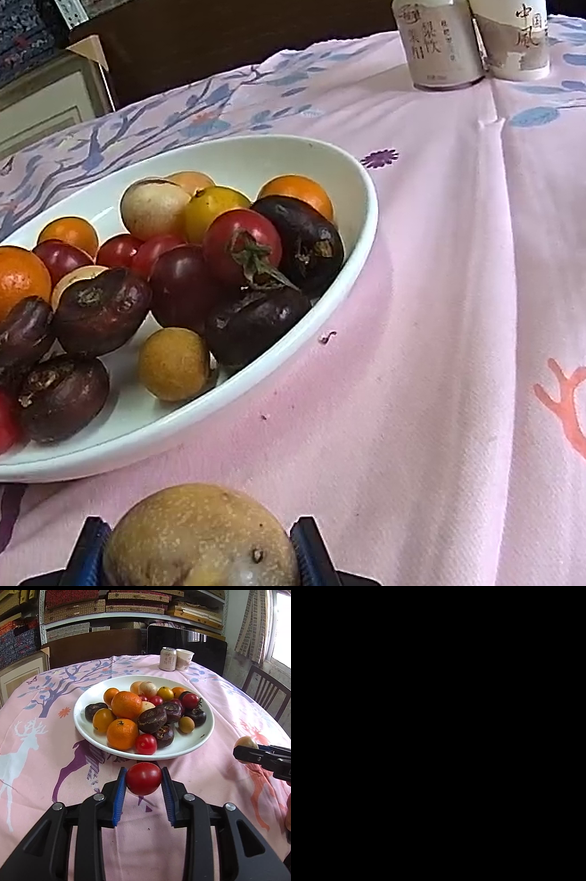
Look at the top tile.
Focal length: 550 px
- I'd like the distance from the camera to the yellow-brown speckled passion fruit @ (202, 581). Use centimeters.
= 8.7
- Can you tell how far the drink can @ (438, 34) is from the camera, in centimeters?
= 39.9
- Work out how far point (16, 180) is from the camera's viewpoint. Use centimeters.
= 60.3
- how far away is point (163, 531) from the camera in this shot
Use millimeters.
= 94
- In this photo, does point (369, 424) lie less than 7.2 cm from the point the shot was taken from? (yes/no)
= no
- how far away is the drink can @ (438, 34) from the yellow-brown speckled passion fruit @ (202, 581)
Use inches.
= 16.9
